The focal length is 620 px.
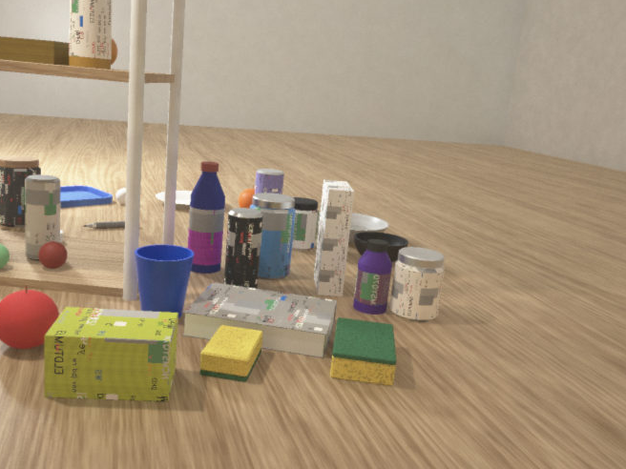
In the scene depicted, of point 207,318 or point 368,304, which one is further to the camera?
point 368,304

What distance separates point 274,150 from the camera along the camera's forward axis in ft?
9.553

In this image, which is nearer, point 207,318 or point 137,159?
point 207,318

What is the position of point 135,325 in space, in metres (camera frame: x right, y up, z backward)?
(-0.187, -0.096, -0.648)

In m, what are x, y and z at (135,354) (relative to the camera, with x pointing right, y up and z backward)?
(-0.180, -0.121, -0.619)

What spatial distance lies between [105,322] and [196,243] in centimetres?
39.9

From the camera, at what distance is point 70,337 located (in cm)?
60.7

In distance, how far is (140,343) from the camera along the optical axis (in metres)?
0.617

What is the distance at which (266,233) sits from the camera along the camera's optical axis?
1.023 meters

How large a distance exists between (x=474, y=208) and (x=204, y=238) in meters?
1.112

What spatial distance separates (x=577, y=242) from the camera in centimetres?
157.5

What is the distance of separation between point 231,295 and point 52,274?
0.955 ft

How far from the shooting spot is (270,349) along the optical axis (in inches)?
30.86

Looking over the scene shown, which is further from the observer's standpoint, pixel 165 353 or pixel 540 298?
pixel 540 298

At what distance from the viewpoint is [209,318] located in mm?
788

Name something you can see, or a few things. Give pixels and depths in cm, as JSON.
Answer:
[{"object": "box", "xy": [333, 237], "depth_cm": 97.8}, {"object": "jar", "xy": [275, 234], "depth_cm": 102.5}, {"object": "ball", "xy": [52, 254], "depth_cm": 93.2}]

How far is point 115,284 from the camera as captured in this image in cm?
91.5

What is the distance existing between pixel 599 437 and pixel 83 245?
2.795 ft
